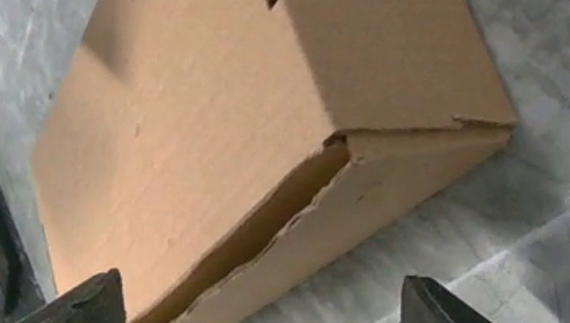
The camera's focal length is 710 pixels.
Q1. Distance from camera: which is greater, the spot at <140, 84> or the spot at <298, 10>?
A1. the spot at <140, 84>

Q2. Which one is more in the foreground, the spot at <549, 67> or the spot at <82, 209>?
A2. the spot at <549, 67>

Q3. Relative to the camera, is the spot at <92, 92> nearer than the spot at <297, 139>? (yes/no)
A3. no

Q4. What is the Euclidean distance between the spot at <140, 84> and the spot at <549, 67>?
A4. 10.5 centimetres

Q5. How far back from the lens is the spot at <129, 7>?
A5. 19.6 centimetres

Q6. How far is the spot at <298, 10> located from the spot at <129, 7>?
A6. 7.6 centimetres

